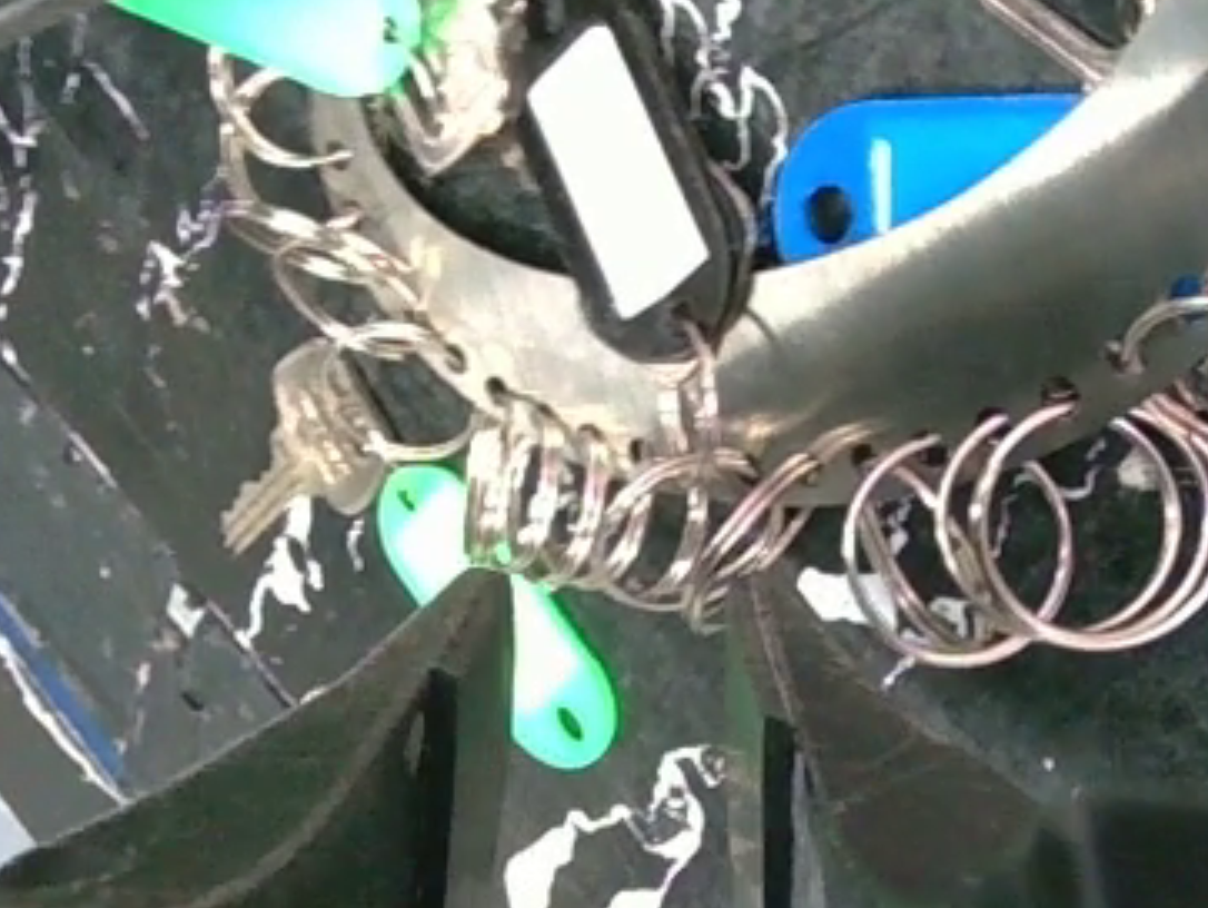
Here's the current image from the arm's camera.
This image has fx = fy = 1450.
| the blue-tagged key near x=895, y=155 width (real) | 1 centimeter |
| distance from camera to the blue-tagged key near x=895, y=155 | 14 centimeters |
